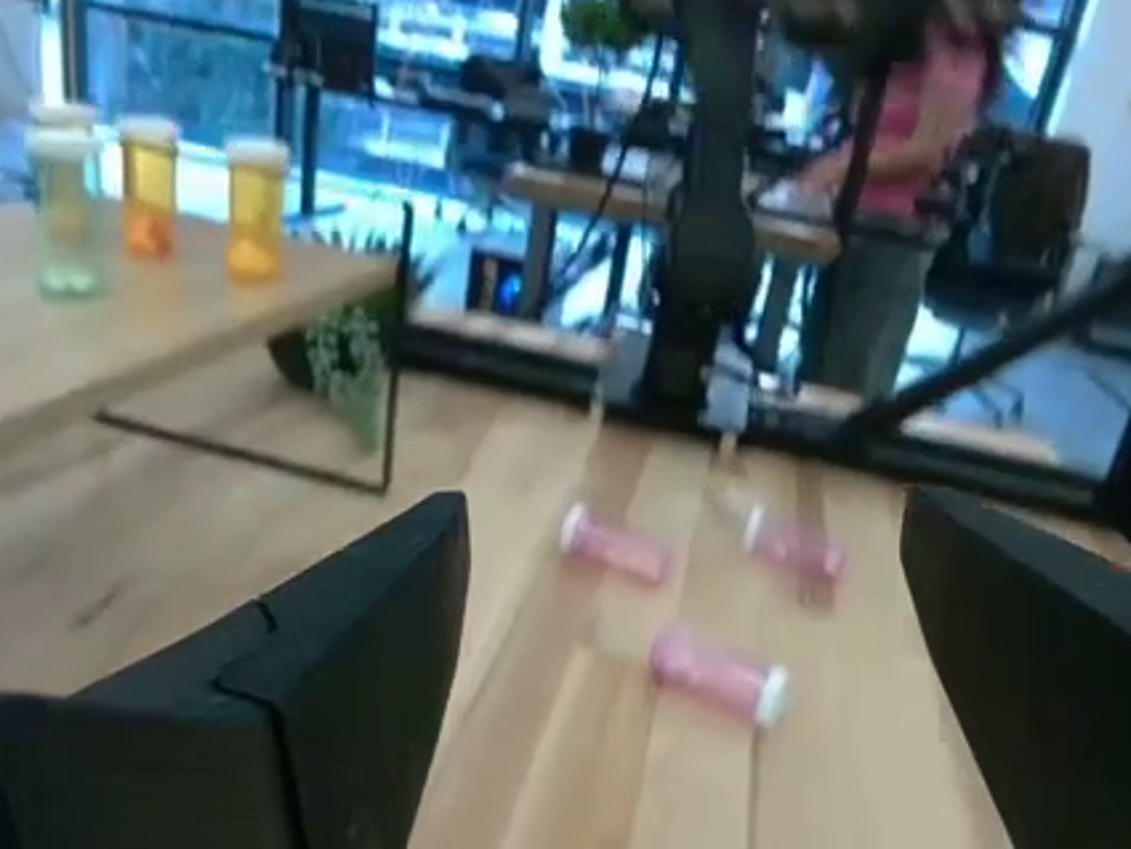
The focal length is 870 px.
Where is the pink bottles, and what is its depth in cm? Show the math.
Pixel: (719, 672)
Edge pixels: (650, 650), (786, 704)
Size in the image = sqrt((786 - 650)^2 + (704 - 650)^2) = 146 px
Actual size: about 6.6 cm
Depth = focal length * actual size / size in the image = 870 * 6.6 / 146 = 39.3 cm
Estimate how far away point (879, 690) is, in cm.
43.0
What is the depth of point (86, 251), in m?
0.39
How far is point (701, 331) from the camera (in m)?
0.68
